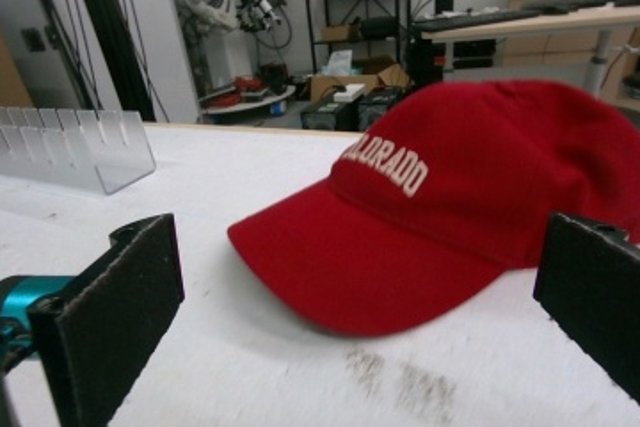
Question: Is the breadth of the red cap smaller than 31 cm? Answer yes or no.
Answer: Yes

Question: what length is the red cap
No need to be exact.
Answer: 24 cm

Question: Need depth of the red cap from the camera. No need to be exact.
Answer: 22 cm

